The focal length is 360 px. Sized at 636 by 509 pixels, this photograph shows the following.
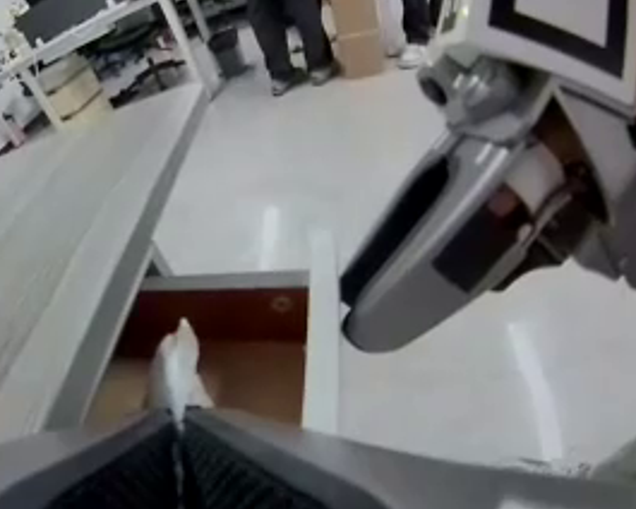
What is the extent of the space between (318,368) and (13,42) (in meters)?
2.875

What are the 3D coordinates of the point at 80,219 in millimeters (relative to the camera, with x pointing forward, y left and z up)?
(126, 96, 14)

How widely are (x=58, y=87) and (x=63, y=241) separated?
268.8 cm

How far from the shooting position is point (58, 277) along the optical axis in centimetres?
10.3

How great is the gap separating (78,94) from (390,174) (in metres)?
2.225

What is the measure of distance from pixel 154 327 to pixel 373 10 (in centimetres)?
183.6

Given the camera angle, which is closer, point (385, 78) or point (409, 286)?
point (409, 286)

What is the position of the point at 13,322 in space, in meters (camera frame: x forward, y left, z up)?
(0.089, 0.098, -0.025)

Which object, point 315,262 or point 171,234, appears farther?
point 171,234

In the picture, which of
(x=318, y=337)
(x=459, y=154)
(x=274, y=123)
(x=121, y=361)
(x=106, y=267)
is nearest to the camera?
(x=106, y=267)

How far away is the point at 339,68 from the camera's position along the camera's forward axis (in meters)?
1.943

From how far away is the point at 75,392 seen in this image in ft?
0.250

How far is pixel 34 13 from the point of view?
1423mm

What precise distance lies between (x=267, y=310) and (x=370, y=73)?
74.30 inches

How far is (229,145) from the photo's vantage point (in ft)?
5.449

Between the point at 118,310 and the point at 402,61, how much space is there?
206.0 centimetres

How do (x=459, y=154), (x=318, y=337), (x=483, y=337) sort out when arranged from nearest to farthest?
(x=318, y=337) < (x=459, y=154) < (x=483, y=337)

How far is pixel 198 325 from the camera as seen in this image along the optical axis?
0.685ft

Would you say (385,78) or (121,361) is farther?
(385,78)

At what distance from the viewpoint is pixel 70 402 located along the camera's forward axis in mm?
74

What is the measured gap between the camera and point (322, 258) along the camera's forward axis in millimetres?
166

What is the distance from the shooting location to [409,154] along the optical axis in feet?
4.470

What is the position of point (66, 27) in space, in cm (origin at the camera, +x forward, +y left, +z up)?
(154.9, 138.2, 140.8)
